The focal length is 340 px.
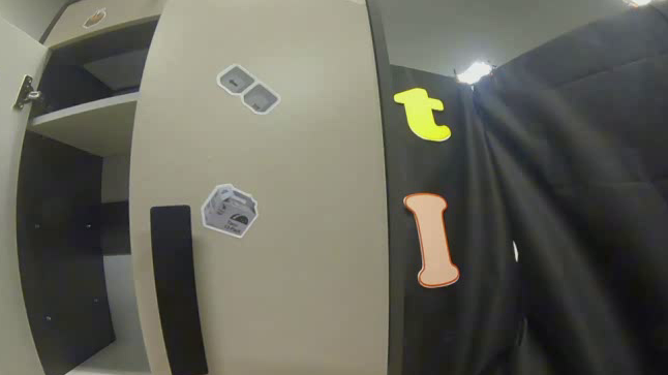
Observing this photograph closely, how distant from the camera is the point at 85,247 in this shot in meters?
0.507

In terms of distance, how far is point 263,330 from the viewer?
27.0 centimetres

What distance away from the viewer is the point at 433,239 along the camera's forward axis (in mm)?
951

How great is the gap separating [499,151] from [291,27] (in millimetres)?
1037

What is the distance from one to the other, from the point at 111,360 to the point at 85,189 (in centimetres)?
39.1

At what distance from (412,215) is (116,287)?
0.821 metres

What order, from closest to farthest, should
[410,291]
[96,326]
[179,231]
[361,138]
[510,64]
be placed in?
[179,231], [361,138], [96,326], [410,291], [510,64]

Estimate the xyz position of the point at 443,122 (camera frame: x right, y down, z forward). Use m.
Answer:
(0.414, -0.302, 1.202)

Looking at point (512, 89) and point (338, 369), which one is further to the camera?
point (512, 89)

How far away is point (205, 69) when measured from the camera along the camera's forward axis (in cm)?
29.9

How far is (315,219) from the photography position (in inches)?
12.13

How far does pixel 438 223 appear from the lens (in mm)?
978

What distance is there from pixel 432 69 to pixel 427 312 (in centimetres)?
119.6

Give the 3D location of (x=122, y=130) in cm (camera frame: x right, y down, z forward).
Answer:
(-32.9, -12.4, 44.0)

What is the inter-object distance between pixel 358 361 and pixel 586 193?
2.773ft

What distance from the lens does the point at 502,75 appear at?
3.689 ft

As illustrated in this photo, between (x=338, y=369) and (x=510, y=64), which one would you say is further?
(x=510, y=64)

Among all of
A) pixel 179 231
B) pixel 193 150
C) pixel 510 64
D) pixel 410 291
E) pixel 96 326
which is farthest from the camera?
pixel 510 64

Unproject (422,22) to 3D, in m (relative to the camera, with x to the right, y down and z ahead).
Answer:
(0.415, -0.940, 1.369)

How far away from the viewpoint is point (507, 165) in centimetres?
109.1

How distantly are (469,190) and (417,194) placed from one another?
0.254 metres

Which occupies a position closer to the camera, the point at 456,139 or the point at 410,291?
the point at 410,291

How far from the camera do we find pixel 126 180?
0.630 m
